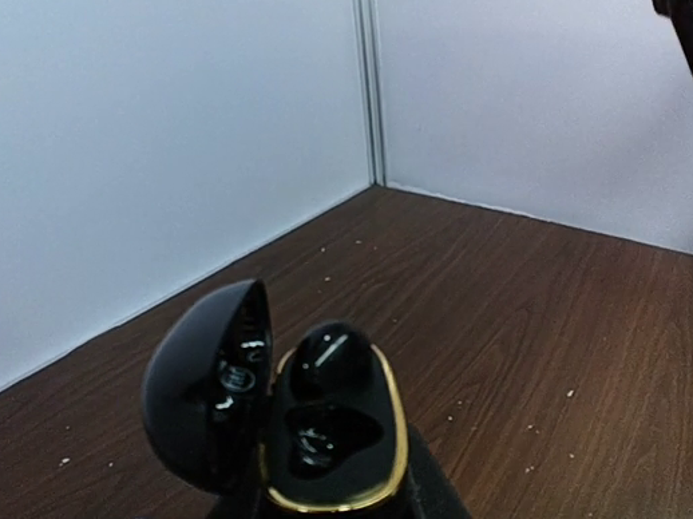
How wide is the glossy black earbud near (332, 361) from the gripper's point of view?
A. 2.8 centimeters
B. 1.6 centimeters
B
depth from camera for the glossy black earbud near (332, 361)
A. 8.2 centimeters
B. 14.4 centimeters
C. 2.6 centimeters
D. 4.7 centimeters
A
